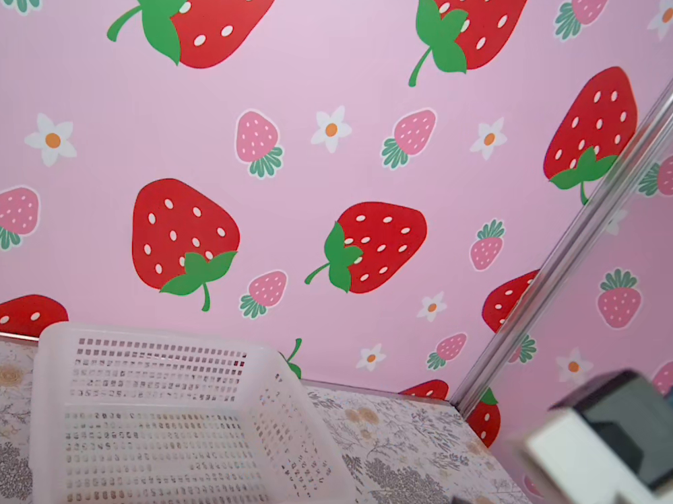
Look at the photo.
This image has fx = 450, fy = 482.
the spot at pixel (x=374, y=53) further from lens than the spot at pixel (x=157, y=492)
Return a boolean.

true

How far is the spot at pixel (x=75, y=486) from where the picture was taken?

It's about 0.443 m away.

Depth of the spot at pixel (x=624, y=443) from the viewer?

The depth is 0.181 m.

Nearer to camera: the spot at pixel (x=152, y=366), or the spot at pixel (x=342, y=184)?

The spot at pixel (x=152, y=366) is closer.

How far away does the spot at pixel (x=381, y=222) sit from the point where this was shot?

I'd say 0.810 m.

